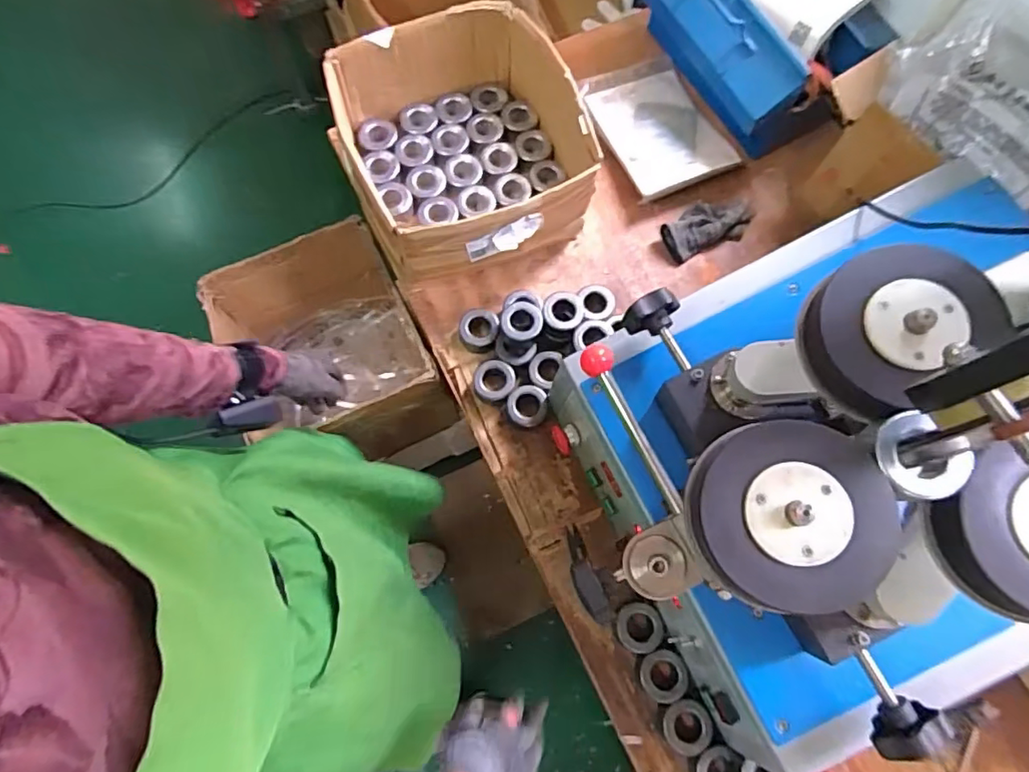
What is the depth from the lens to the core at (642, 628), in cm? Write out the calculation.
Edges: (639, 601), (639, 655)
Actual size parallel to the image plane ≈ 7.0 cm
Size in the image = 655 − 601 = 54 px
Focal length ≈ 560 px
Depth = focal length × actual size ÷ size in the image = 560 × 7.0 ÷ 54 = 72.6 cm
